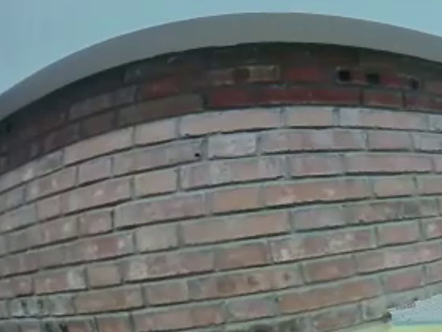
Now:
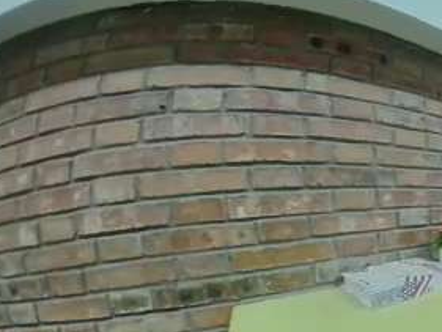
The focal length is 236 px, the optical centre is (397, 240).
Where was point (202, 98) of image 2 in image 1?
[236, 143]
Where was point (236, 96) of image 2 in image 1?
[270, 139]
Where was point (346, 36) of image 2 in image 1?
[374, 65]
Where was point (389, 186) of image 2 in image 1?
[433, 216]
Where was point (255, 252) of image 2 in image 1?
[301, 293]
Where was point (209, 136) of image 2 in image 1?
[248, 181]
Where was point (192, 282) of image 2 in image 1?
[240, 324]
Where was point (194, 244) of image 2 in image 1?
[240, 288]
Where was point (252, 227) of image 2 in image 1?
[297, 269]
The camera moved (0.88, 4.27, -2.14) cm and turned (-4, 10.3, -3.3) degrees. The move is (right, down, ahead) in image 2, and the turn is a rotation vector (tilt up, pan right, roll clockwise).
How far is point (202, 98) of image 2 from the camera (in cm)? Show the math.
In image 1: (236, 143)
Lens distortion: too large to triangulate
Depth by eye ~ 36.8 cm
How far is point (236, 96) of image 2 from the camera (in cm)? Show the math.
In image 1: (270, 139)
Lens distortion: too large to triangulate
Depth by eye ~ 40.7 cm
